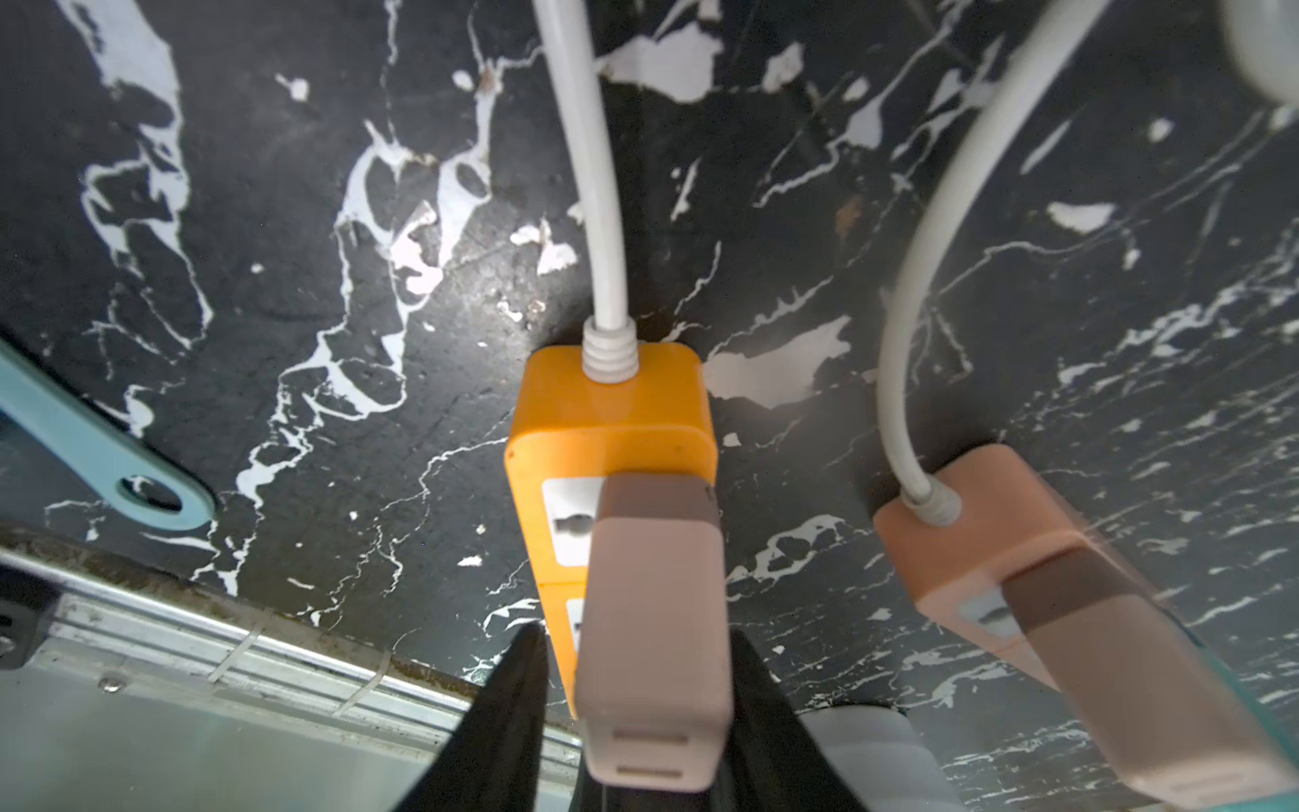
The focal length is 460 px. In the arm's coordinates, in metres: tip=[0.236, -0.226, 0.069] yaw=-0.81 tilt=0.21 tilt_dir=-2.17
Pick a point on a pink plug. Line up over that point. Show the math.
Pink plug: pixel (655, 633)
Where the gripper would land: (636, 655)
Offset right in the picture ≈ 0.004 m
Offset up in the picture ≈ 0.021 m
Picture right, in the arm's axes = (cos(yaw), sin(yaw)) = (cos(-0.81), sin(-0.81)) = (0.689, -0.724)
Picture up, in the arm's axes = (-sin(yaw), cos(yaw)) = (0.724, 0.689)
Move = offset right × picture right + offset up × picture up = 0.004 × (0.689, -0.724) + 0.021 × (0.724, 0.689) = (0.018, 0.012) m
Goal = tip + move = (0.236, -0.226) + (0.018, 0.012) = (0.254, -0.214) m
Length of the move = √(0.018² + 0.012²) = 0.022 m
Lined up to begin with (within 0.02 m)? 0.022 ≥ 0.02, so no
